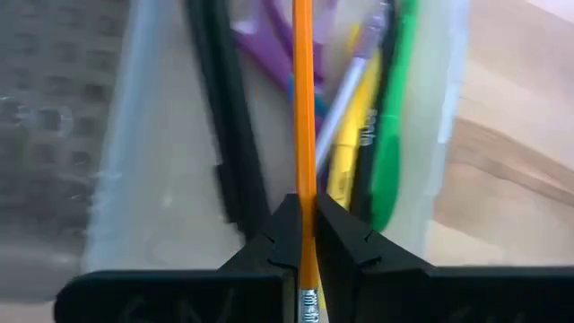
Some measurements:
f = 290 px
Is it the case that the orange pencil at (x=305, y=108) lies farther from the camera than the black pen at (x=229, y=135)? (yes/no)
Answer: no
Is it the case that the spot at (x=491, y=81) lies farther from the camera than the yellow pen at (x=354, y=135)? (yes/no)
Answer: yes
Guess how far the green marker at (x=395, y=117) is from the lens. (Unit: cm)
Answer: 14.6
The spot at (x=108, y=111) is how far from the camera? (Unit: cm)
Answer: 15.0
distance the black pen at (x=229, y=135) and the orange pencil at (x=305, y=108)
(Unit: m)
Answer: 0.051
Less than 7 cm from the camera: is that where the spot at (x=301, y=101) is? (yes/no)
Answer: no
